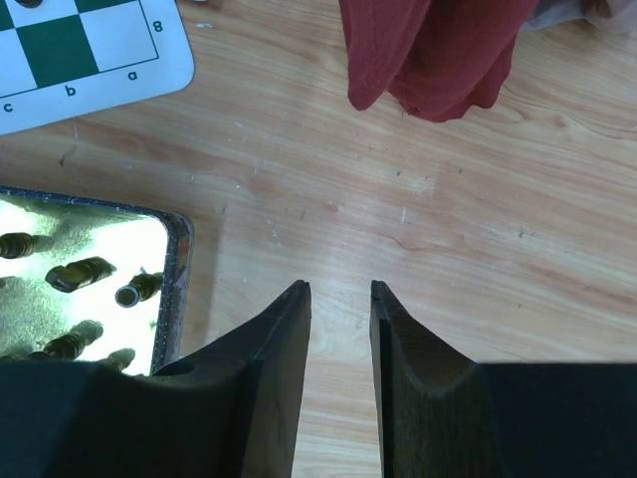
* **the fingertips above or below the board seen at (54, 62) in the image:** below
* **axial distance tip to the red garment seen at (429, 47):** 0.084 m
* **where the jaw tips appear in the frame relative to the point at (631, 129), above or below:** below
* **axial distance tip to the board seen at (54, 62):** 0.168 m
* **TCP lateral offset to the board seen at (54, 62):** 0.180 m to the left
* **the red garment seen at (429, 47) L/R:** right
